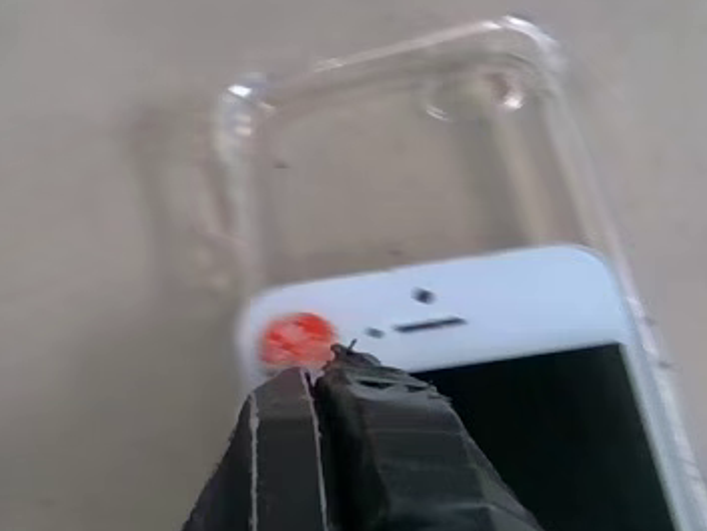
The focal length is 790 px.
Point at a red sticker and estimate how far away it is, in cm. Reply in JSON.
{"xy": [297, 339], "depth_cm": 12.2}
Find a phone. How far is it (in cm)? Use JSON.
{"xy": [523, 333], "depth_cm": 11.7}
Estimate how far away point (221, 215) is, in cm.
13.8
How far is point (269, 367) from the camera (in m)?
0.12
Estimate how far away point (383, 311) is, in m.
0.12
